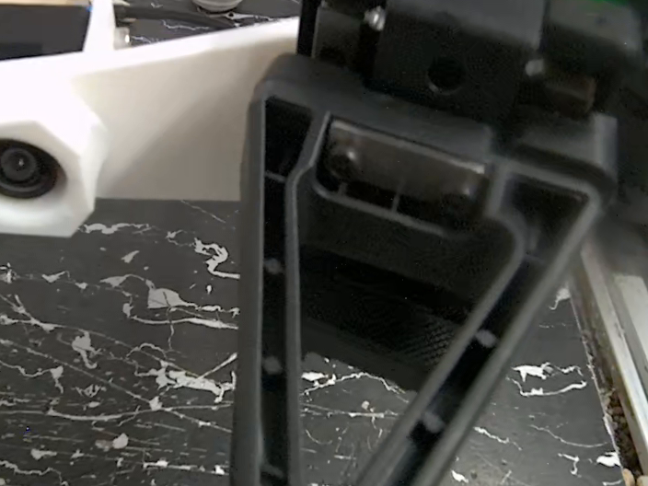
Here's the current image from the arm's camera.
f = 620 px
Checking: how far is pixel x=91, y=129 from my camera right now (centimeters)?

14.8 cm or so.

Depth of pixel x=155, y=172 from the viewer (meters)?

That's 0.160 m.

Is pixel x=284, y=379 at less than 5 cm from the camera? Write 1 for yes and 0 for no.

0

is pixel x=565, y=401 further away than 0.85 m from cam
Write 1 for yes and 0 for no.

0

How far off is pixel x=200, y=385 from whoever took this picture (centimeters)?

Looks like 31.7 cm.

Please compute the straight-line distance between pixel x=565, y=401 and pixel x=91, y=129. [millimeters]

approx 296 mm

